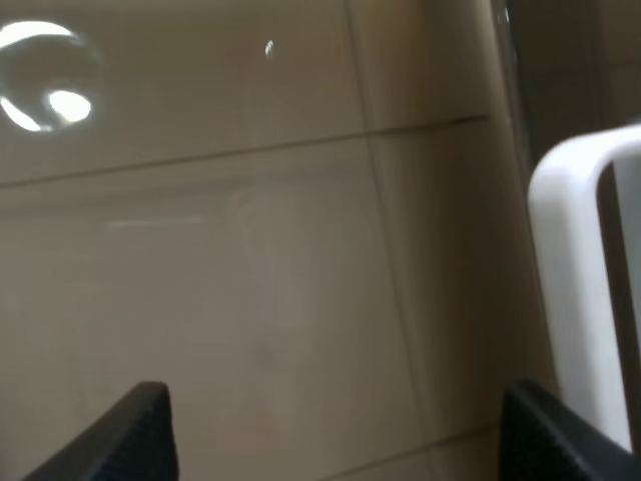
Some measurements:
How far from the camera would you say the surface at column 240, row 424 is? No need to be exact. 24 cm from the camera.
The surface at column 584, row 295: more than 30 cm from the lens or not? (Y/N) N.
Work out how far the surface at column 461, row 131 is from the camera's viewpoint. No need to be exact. It's about 27 cm away.
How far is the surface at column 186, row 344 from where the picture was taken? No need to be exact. 23 cm.
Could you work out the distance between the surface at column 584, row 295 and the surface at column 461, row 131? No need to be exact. Roughly 15 cm.
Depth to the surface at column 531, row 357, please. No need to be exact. 29 cm, roughly.
